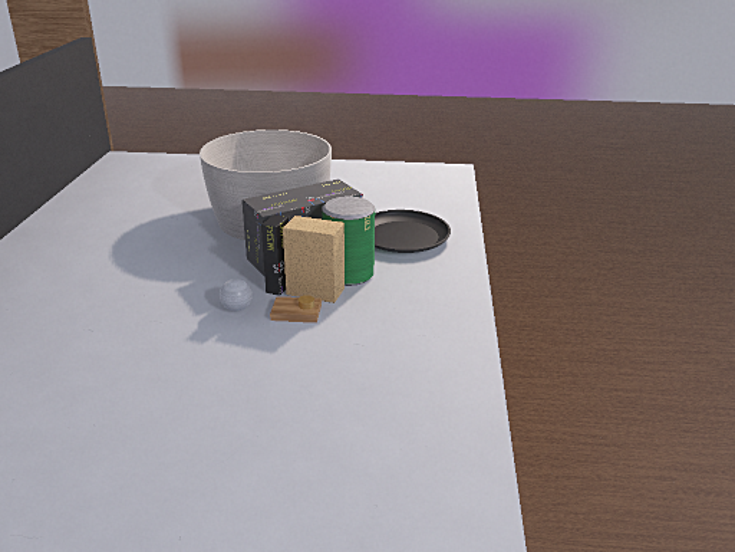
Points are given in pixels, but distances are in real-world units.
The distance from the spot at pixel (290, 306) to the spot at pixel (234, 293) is 7.5cm.
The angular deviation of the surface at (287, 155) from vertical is 6 degrees.
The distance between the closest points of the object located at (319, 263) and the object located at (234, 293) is 5.2cm.
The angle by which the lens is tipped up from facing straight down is 61 degrees.
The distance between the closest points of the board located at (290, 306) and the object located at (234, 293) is 3.0cm.
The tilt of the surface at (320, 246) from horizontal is 90 degrees.
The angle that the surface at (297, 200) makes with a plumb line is 89 degrees.
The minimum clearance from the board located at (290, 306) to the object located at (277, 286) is 2.0cm.
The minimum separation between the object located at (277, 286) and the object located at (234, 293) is 3.3cm.
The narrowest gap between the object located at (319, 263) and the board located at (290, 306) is 1.1cm.
